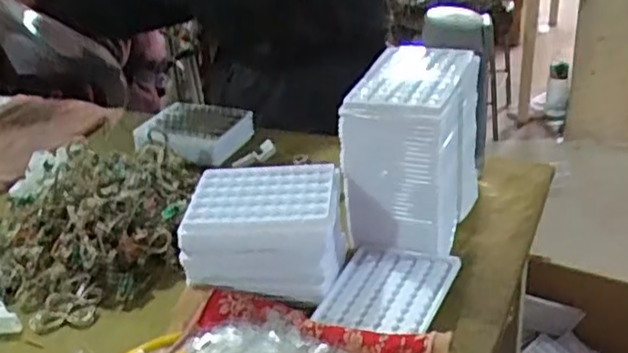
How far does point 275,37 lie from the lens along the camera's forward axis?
37.32 inches

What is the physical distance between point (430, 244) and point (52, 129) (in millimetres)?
587

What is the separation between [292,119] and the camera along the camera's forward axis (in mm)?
1176

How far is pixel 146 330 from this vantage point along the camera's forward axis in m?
0.555

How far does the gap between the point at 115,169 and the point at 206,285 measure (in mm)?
160

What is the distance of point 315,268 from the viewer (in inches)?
21.57

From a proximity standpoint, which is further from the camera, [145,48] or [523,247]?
[145,48]

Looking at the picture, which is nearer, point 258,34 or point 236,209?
point 236,209

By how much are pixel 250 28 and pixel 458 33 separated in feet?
1.438

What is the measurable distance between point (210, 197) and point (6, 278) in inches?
9.03

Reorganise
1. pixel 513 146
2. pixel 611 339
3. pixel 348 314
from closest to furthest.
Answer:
pixel 348 314 < pixel 611 339 < pixel 513 146

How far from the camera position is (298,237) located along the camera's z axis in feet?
1.735

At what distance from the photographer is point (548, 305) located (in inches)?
47.52

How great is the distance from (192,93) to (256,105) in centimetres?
113.7

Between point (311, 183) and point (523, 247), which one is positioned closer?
point (311, 183)

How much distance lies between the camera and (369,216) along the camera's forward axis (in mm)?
600

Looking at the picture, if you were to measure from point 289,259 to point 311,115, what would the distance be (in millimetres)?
608

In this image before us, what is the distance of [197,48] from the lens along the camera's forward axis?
6.770 ft

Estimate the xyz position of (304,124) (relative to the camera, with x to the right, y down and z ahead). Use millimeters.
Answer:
(-17, -94, 1173)

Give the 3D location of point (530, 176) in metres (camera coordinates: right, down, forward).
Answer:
(0.231, 0.000, 0.700)

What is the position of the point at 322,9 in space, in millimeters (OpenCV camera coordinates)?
(11, -216, 849)

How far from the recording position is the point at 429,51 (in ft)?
1.989

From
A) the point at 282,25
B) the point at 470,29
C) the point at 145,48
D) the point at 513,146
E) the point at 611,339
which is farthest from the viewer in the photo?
the point at 513,146
